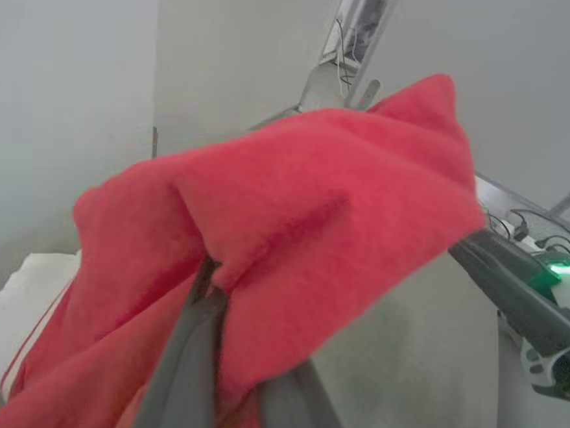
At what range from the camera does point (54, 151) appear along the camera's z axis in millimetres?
380

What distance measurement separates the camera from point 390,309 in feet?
1.280

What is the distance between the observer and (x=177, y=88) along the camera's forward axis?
545mm

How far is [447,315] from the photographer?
16.68 inches

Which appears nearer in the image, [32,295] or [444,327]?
[32,295]

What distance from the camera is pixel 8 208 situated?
0.362m

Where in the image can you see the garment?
(292, 224)

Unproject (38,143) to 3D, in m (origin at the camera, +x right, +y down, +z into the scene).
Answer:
(-0.307, -0.088, 0.354)

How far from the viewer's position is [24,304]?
0.241 metres

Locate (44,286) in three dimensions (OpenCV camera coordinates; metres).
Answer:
(-0.214, 0.066, 0.257)

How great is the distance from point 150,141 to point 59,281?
34.0cm

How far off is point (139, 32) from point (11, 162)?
0.235m

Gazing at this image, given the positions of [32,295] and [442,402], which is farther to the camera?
[442,402]

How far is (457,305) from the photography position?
0.443 metres

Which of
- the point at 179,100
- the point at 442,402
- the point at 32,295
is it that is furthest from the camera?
the point at 179,100

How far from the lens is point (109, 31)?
360 millimetres

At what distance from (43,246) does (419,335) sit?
411 mm

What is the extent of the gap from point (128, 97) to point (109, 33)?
0.323 ft
